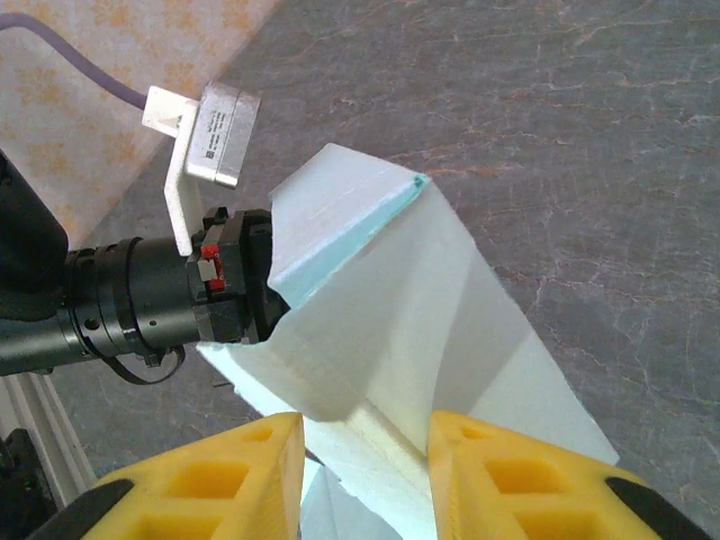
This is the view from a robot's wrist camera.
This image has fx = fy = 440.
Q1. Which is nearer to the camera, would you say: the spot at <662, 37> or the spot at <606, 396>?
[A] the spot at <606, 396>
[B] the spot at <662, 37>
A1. A

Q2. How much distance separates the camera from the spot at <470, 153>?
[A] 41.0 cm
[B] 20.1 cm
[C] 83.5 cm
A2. A

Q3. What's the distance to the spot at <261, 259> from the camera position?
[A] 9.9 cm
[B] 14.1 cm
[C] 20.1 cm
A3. C

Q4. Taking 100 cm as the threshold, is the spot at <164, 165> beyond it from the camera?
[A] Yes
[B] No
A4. B

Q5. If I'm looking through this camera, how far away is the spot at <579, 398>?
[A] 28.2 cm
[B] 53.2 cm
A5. A

